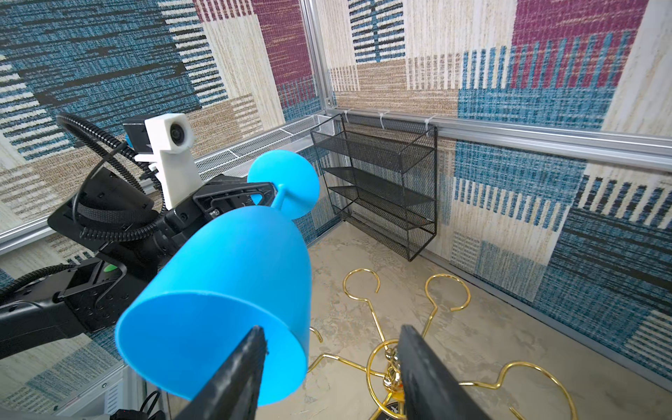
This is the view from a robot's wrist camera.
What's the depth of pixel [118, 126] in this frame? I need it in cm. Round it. 51
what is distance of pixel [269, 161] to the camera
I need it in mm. 248
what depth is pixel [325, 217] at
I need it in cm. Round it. 96
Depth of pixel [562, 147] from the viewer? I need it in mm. 355
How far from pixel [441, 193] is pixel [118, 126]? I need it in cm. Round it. 77
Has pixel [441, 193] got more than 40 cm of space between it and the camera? yes
